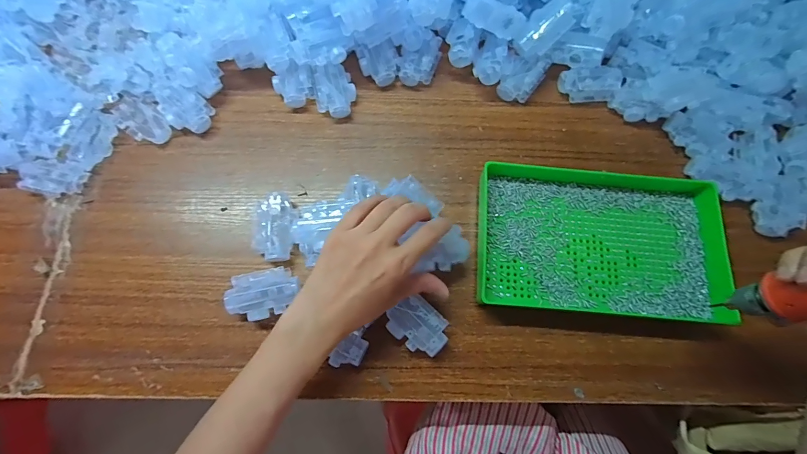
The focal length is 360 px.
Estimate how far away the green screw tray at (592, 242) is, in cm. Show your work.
Edge pixels: (478, 231), (729, 252)
Actual span ≈ 26.9 cm
Span in pixels = sqrt((729 - 478)^2 + (252 - 231)^2) = 252 px
Depth = focal length * actual span / span in pixels = 360 * 26.9 / 252 = 38.4 cm
